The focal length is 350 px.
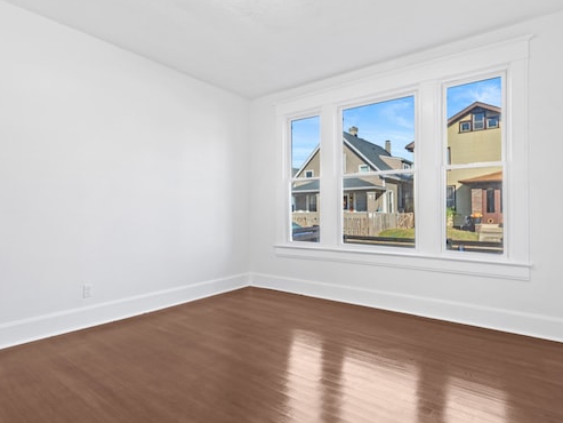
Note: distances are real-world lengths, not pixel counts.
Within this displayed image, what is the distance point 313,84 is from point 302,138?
2.48 ft

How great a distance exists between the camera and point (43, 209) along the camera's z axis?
3.07 meters

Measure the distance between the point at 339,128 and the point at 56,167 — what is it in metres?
3.29

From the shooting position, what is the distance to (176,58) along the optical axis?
13.0ft

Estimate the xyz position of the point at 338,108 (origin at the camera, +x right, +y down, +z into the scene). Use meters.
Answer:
(0.74, -1.36, 4.61)

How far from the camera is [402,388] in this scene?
7.44 ft

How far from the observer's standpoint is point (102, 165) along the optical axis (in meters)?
3.53

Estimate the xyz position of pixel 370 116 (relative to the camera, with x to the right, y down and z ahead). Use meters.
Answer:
(1.11, -1.20, 4.42)

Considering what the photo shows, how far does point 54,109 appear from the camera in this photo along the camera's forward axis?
10.4 feet

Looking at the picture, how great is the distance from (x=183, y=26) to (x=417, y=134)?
8.88 ft

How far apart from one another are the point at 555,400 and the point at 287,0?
3365 millimetres

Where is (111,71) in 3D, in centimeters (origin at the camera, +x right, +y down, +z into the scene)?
(-179, -147, 360)

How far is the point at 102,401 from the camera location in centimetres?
205

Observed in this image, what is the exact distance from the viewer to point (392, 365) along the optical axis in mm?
2609

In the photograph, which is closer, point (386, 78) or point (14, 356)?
point (14, 356)

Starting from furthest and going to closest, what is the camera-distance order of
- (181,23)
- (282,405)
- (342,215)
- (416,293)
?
(342,215)
(416,293)
(181,23)
(282,405)

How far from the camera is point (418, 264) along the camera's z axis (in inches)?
154

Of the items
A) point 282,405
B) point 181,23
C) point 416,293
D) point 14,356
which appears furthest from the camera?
point 416,293

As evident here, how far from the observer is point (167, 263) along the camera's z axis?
4.15 m

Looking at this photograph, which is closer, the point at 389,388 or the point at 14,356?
the point at 389,388

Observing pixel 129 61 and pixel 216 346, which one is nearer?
pixel 216 346

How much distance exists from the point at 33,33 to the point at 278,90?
9.84ft

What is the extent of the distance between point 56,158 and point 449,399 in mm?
3640
